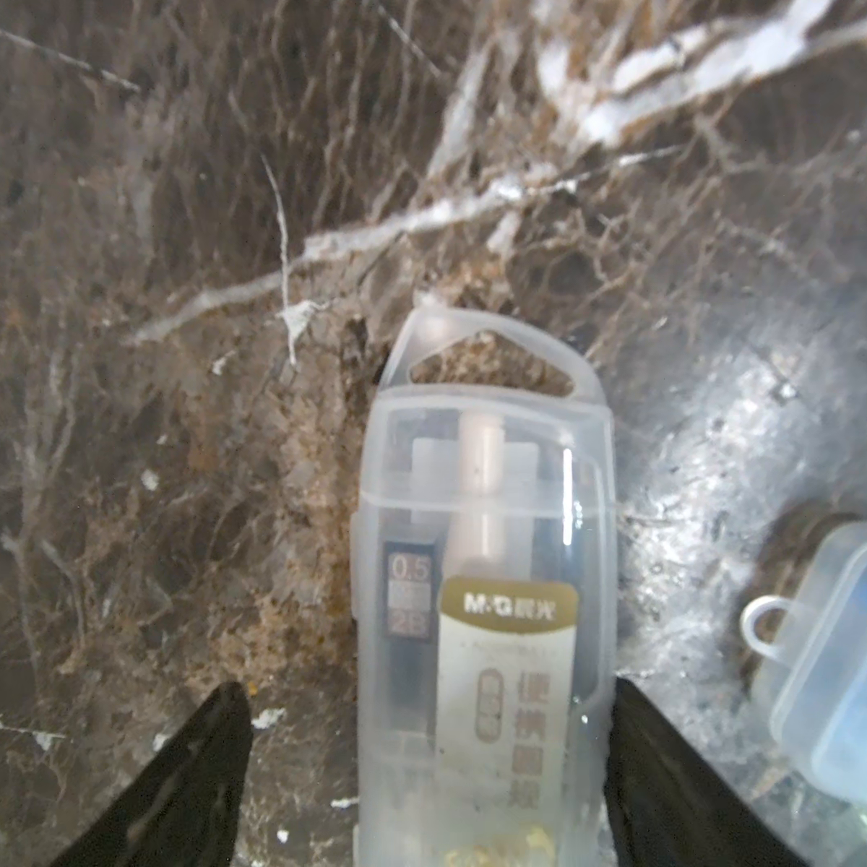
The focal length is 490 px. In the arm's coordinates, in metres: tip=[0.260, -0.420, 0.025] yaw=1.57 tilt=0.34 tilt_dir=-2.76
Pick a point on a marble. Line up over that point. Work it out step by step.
Marble: at (58, 203)
Spot straight below the gripper: (427, 679)
Gap right in the picture ≈ -0.072 m
Gap up in the picture ≈ 0.092 m
Picture right, in the arm's axes = (cos(yaw), sin(yaw)) = (cos(1.57), sin(1.57)) = (0.001, 1.000)
Picture up, in the arm's axes = (-sin(yaw), cos(yaw)) = (-1.000, 0.001)
Move = gap right · picture right + gap up · picture up = -0.072 · (0.001, 1.000) + 0.092 · (-1.000, 0.001) = (-0.092, -0.072) m
New position = tip + move = (0.260, -0.420) + (-0.092, -0.072) = (0.168, -0.492) m
Length of the move = √((-0.092)² + (-0.072)²) = 0.117 m
Already lined up (within 0.02 m)? 0.117 ≥ 0.02, so no
